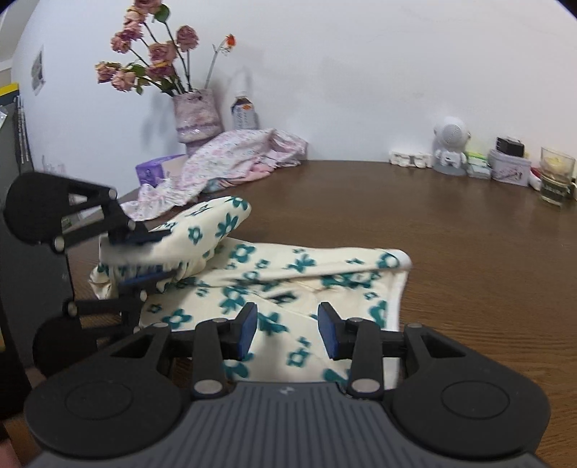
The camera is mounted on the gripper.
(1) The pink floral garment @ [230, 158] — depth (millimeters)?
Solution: 574 mm
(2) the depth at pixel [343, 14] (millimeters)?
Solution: 472 mm
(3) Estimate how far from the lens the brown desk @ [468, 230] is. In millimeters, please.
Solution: 298 mm
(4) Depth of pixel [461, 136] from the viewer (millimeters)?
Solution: 461 mm
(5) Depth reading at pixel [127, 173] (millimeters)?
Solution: 1060 mm
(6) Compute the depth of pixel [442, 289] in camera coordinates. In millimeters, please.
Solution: 218 mm
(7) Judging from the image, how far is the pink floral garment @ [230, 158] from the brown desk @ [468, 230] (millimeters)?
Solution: 489 mm
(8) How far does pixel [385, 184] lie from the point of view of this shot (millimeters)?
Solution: 476 mm
